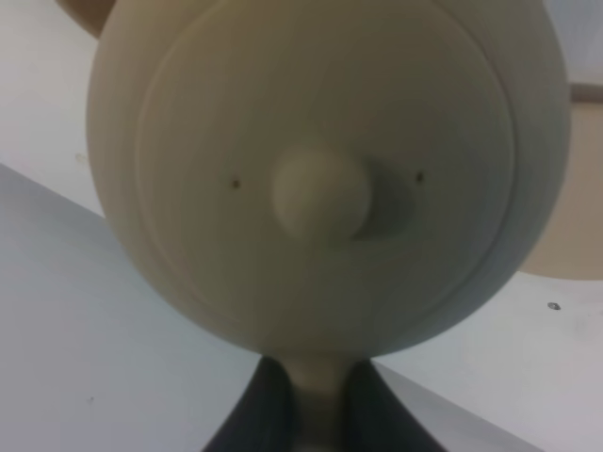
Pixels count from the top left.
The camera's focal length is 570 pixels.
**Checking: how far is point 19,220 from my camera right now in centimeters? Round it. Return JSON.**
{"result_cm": 42}

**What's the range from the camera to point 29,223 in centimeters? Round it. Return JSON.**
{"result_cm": 42}

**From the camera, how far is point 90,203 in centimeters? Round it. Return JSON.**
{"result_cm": 43}

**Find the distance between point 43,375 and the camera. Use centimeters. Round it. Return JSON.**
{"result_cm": 39}

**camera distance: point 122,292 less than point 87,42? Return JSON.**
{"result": false}

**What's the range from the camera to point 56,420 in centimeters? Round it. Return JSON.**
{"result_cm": 39}

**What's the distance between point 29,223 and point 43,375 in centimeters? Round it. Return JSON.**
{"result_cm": 11}

